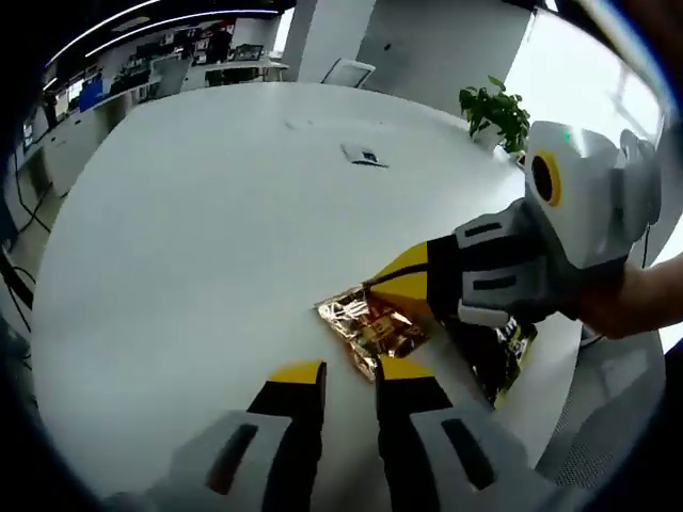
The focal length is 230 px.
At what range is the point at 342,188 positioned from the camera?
0.251 m

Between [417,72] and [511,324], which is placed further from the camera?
[417,72]

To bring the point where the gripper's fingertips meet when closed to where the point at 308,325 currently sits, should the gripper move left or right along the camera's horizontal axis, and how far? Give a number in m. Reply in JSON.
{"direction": "left", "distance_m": 0.022}

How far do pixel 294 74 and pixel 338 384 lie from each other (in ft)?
9.697

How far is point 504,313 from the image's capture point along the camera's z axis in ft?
0.315

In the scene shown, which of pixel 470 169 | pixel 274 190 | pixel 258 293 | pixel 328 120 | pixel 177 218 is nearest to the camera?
pixel 258 293

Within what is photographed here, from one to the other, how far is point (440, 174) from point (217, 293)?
1.247ft

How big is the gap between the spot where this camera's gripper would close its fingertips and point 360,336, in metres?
0.024

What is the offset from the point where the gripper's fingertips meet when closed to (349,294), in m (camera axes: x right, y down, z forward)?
(0.004, -0.021, 0.040)

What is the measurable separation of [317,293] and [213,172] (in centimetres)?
19.7

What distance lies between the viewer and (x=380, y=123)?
0.487m

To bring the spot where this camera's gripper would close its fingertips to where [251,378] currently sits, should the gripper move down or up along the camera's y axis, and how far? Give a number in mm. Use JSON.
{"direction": "down", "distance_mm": 23}

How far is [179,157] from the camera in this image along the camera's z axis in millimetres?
231

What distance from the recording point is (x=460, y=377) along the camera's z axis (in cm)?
13.8

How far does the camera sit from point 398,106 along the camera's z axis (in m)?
0.779

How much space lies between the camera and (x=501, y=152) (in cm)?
92.5

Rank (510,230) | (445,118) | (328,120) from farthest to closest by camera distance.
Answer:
(445,118), (328,120), (510,230)

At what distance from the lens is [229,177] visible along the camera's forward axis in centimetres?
22.1

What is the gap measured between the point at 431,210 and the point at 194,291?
0.270 m

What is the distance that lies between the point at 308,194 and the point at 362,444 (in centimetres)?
22.5

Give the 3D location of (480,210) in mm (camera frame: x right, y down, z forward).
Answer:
(218, -72, 316)

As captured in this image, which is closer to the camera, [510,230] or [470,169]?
[510,230]

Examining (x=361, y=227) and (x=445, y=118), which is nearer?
(x=361, y=227)

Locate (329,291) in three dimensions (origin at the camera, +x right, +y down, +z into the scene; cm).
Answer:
(-1.3, 2.7, 16.3)

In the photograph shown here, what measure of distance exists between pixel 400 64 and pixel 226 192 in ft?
10.714

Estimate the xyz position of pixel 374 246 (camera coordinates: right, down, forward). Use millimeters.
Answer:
(24, -7, 203)

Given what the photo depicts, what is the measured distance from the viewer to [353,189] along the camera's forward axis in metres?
0.256
